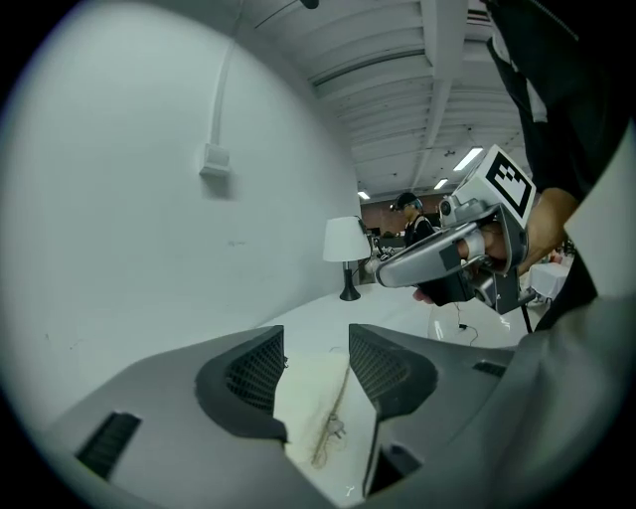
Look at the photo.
1. What's the camera depth reading for the spot at [229, 236] (inches)?
~17.0 inches
2. What's the camera depth reading for the spot at [328, 358] (inches)?
~11.4 inches
3. What's the camera depth reading for the spot at [342, 255] (inches)?
~21.8 inches
4. What's the camera depth reading for the spot at [434, 205] (inches)?
~169.2 inches
